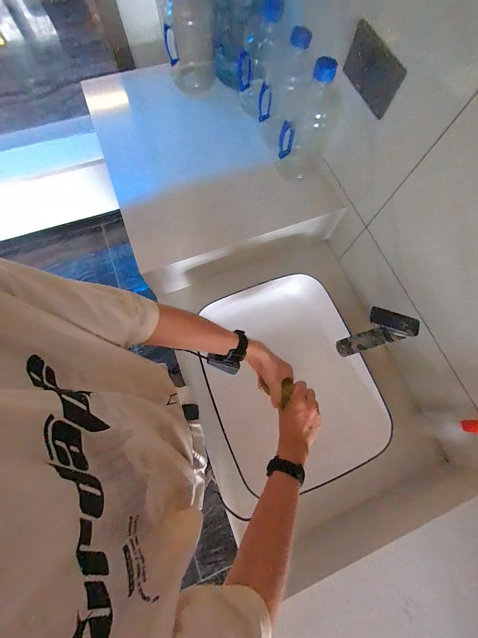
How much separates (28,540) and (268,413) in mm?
582

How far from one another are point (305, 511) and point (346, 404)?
344 millimetres

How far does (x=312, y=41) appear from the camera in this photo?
1.954ft

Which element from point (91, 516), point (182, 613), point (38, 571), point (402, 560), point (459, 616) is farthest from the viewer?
point (402, 560)

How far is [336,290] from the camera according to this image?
0.890 meters

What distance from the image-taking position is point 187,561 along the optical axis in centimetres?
30.2

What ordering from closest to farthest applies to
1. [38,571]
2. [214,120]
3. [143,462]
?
1. [38,571]
2. [143,462]
3. [214,120]

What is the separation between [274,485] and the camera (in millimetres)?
426

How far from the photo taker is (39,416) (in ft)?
0.682

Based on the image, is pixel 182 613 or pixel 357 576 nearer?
pixel 182 613

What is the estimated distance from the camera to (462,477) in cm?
62.6

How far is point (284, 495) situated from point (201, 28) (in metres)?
1.201

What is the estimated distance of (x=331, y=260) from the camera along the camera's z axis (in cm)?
86.5

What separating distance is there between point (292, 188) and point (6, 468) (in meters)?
0.859

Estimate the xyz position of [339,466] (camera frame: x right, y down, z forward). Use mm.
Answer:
(238, 348, 595)

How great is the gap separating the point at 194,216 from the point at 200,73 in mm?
503

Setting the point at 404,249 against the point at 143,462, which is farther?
the point at 404,249

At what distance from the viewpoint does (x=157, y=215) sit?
2.616 ft

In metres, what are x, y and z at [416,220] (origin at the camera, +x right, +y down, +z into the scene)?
(0.466, -0.257, 0.662)

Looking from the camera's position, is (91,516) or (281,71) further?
(281,71)

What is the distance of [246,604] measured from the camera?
0.910ft

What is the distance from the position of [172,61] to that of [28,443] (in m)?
1.124

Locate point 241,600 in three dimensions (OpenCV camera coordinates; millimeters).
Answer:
(2, 311, 280)
